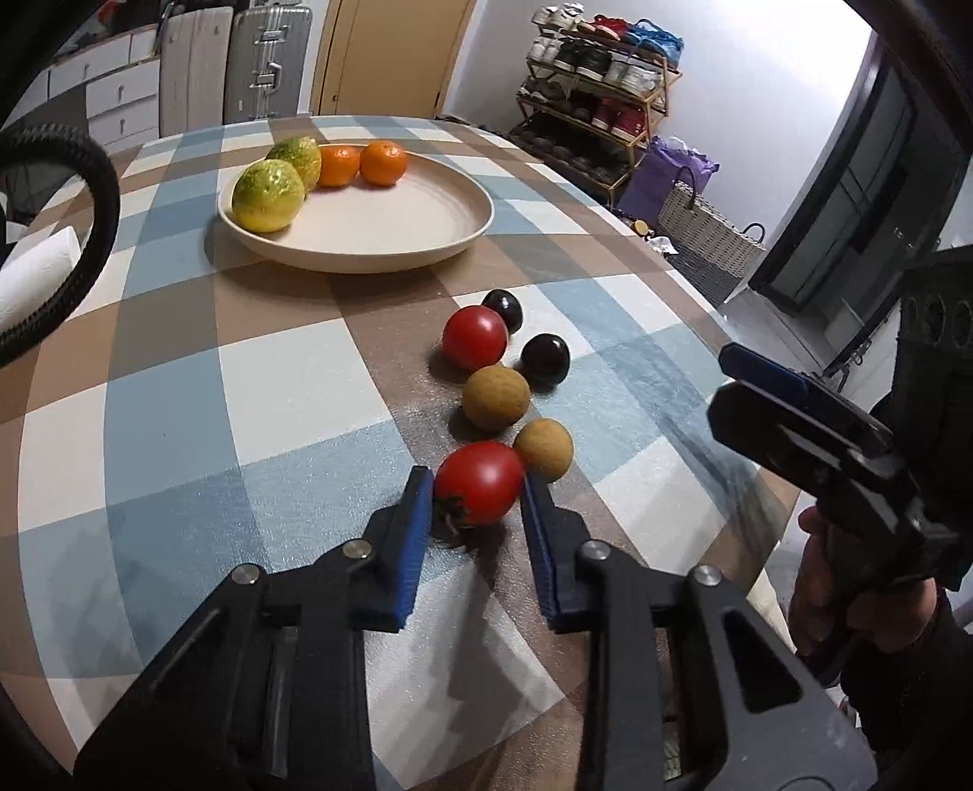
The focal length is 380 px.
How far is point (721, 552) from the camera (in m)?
0.164
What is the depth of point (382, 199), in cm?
28.8
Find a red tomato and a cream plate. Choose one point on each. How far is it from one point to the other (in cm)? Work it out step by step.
Red tomato: at (479, 482), depth ≈ 11.9 cm
Cream plate: at (363, 259), depth ≈ 18.8 cm
Difference in the image plane ≈ 11.7 cm
Depth difference = 18.8 − 11.9 = 6.9 cm
Distance = √(difference in the image plane² + depth difference²) = √(11.7² + 6.9²) = 13.6 cm
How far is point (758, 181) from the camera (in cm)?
117.8
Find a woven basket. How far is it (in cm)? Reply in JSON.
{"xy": [705, 238], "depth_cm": 97.1}
